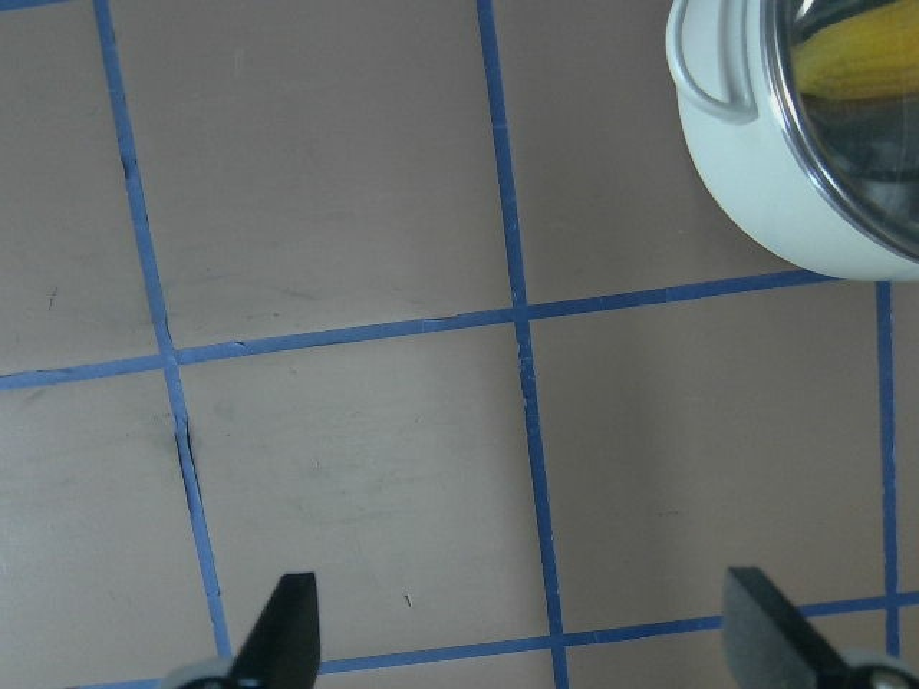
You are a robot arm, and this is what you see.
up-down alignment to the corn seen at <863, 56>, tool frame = up by 19.0 cm
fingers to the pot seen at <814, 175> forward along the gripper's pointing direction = 14.9 cm
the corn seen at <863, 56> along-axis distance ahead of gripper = 20.8 cm
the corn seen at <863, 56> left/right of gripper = right
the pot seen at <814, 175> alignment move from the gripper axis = right by 14.5 cm and up by 11.9 cm
